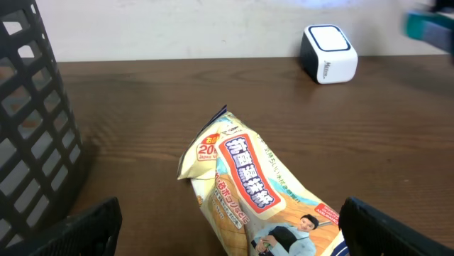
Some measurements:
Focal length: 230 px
Query: The scanner @ (328,52) — how wide is it in reality?
Result: 4.8 in
